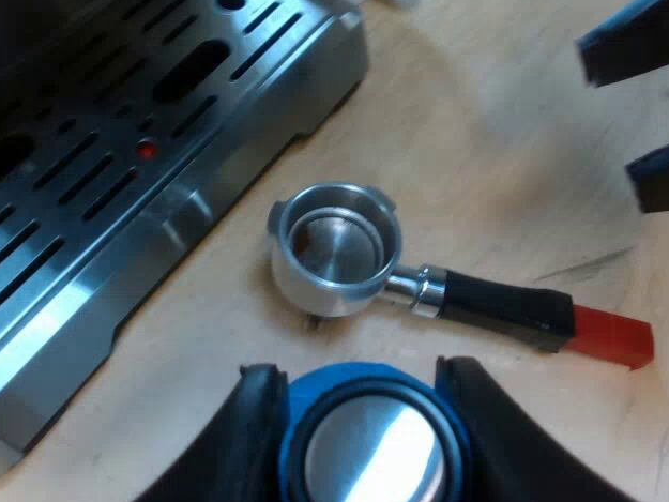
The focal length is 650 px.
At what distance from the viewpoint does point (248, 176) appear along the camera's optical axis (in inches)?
14.13

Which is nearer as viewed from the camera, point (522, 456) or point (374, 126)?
point (522, 456)

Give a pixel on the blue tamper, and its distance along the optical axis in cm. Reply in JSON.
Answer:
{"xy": [370, 450], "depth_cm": 8.4}

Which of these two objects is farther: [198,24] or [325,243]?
[198,24]

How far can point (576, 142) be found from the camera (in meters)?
0.424

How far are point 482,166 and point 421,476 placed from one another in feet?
1.139

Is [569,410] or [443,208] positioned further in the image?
[443,208]

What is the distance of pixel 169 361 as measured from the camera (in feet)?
1.086

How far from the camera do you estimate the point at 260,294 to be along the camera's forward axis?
1.161 feet

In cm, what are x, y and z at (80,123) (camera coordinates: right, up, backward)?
(-12.9, 6.5, -33.6)

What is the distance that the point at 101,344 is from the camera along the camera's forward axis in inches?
12.06

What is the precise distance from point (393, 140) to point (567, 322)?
0.528 ft

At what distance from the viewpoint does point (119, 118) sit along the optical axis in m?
0.339

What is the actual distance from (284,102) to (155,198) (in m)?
0.092

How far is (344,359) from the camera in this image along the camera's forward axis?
33.7cm

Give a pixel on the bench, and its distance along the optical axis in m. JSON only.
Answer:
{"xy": [472, 134], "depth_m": 0.423}

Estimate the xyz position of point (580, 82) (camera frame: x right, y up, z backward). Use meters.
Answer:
(0.170, 0.116, -0.452)

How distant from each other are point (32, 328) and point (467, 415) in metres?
0.237

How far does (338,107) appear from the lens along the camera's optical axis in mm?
429
